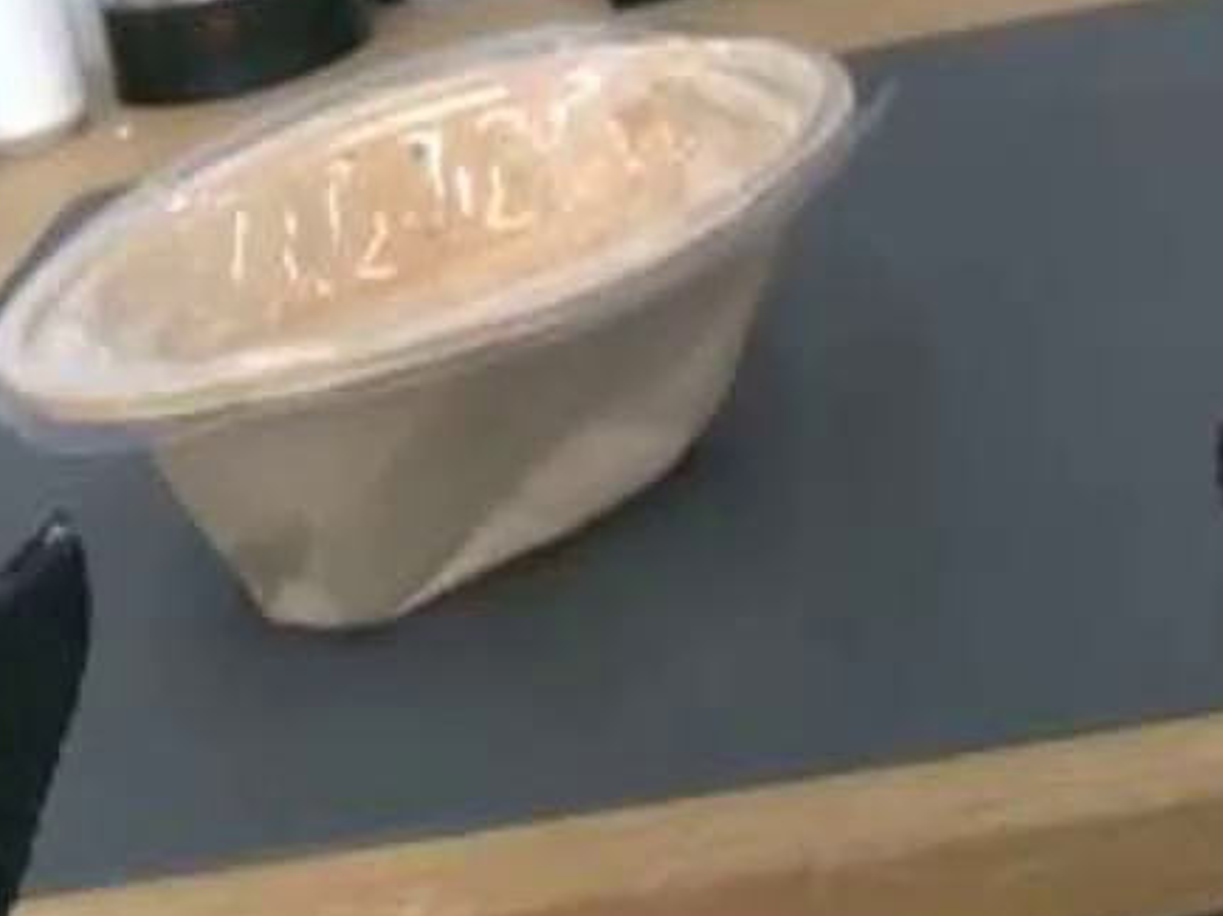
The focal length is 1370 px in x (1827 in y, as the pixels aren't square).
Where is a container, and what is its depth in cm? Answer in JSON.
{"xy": [443, 415], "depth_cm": 27.7}
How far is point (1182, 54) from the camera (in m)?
0.535
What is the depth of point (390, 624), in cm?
31.7
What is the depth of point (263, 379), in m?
0.250
